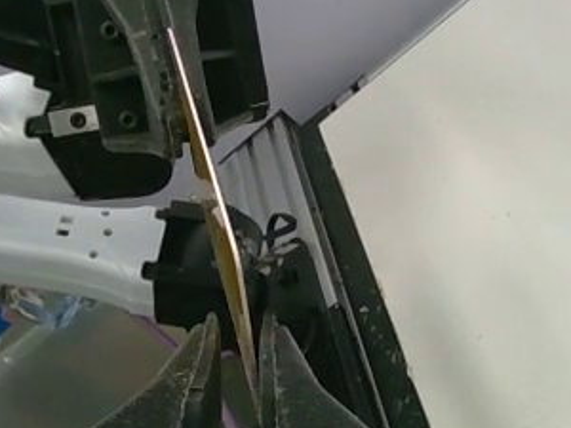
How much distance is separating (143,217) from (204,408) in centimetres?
40.9

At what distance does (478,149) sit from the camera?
56.9 centimetres

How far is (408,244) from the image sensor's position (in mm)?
565

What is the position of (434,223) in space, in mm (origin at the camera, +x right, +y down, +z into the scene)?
(111, 7, 559)

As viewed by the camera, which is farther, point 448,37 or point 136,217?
point 448,37

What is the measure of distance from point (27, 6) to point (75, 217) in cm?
23.2

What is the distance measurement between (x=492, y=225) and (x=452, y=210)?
41 mm

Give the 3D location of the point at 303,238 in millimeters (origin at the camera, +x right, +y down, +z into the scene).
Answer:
(16, 22, 657)

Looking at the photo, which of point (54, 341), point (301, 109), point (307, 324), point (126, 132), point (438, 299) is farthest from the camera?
point (54, 341)

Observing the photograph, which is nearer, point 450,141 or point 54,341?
point 450,141

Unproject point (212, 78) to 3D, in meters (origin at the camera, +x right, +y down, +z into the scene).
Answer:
(-0.026, -0.048, 0.267)

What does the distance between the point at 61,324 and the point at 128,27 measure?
73.4 centimetres

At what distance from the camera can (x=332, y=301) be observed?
58.9cm

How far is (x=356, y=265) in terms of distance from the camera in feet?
1.943

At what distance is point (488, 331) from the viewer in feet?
1.559

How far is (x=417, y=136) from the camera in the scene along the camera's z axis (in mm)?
627

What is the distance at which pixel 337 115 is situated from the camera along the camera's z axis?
72.5 centimetres

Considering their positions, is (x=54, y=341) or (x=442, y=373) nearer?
(x=442, y=373)

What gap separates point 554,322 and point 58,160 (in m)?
0.300

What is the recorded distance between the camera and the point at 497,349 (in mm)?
463

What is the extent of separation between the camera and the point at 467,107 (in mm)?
603

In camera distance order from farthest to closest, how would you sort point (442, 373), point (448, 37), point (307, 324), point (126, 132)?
point (448, 37) → point (307, 324) → point (442, 373) → point (126, 132)

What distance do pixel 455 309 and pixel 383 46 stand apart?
13.89 inches
